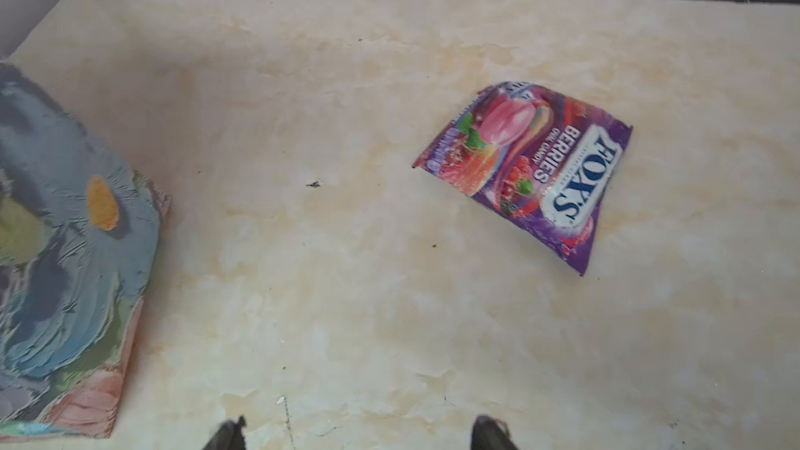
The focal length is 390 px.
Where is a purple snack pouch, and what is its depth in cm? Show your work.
Pixel: (531, 151)
Edges: (466, 110), (601, 198)
Size in the image = √((601 - 466)² + (198 - 110)²) = 161 px
Actual size ≈ 12.6 cm
Distance from the camera = focal length · actual size / size in the image = 390 · 12.6 / 161 = 30.5 cm
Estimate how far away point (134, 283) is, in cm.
30.8
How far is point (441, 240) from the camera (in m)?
0.333
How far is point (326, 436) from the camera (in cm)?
28.1
